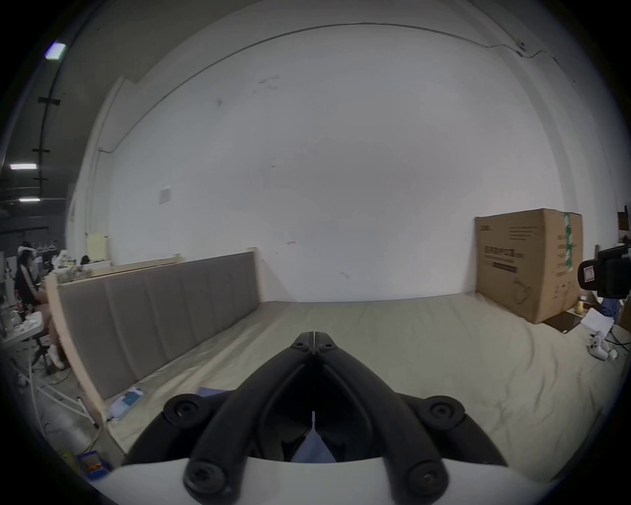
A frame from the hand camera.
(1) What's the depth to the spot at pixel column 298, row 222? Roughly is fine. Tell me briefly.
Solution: 1.19 m or so.
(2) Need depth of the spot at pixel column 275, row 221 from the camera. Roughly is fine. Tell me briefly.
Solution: It's 1.22 m away.
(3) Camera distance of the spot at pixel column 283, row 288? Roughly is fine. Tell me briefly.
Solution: It's 1.25 m away.
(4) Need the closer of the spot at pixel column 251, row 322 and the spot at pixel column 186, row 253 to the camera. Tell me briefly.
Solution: The spot at pixel column 251, row 322 is in front.
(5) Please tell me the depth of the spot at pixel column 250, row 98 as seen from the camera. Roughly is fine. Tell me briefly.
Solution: Somewhere near 1.18 m.
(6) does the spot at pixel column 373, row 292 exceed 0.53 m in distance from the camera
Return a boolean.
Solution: true
